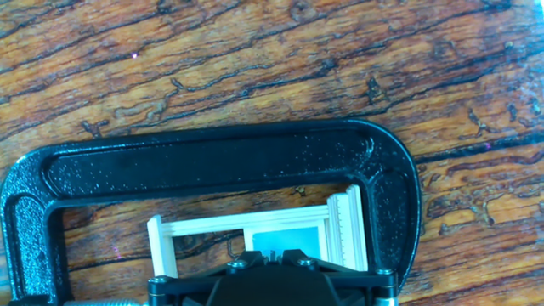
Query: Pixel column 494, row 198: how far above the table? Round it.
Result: 0 in.
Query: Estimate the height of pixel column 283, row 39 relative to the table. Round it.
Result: 0 in.
